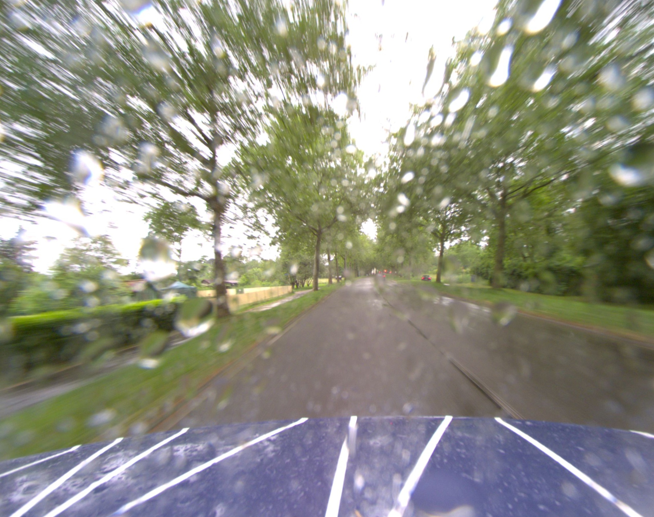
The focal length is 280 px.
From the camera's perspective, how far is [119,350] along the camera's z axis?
12.7m

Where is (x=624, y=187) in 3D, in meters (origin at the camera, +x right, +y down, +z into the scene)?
(15.19, -3.63, 13.05)

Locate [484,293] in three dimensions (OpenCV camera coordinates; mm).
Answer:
(8498, 1903, 14216)

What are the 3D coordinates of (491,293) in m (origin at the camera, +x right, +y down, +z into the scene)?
(9.24, 1.92, 14.68)

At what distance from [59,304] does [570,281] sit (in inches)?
1680

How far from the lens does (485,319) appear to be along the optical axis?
834 cm

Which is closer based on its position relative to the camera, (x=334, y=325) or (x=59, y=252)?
(x=334, y=325)

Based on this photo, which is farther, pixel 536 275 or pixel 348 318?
pixel 536 275

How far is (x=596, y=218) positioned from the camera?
609 inches

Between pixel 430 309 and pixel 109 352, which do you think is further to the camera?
pixel 109 352

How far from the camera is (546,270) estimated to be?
82.2ft

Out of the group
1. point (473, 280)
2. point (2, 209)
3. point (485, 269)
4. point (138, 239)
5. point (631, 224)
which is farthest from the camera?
point (138, 239)

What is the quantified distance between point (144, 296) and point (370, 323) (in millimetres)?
27584

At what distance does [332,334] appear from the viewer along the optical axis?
7746 mm

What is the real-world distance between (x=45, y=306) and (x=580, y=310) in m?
34.5

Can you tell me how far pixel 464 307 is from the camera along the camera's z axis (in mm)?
11245

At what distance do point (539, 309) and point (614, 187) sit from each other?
943 centimetres

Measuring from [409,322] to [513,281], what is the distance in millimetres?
31718

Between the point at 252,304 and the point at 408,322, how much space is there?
73.1ft

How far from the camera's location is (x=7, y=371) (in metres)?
9.35

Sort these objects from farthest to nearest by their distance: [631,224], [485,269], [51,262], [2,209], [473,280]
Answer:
[473,280] > [485,269] > [51,262] > [631,224] > [2,209]

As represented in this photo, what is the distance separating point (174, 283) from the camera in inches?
1455

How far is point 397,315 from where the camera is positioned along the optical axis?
32.2 feet
